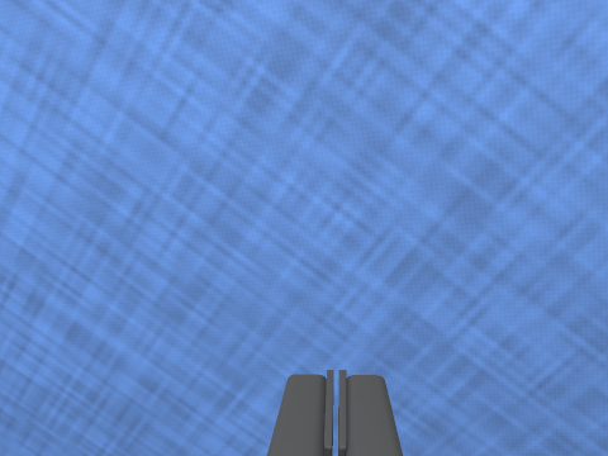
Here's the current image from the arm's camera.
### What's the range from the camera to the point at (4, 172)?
Approximately 22.9 cm.

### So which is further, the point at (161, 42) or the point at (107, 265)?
The point at (107, 265).

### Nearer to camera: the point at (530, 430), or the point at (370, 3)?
The point at (370, 3).

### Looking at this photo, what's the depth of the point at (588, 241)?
Approximately 18.5 cm.

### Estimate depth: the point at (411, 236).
Approximately 19.9 cm.

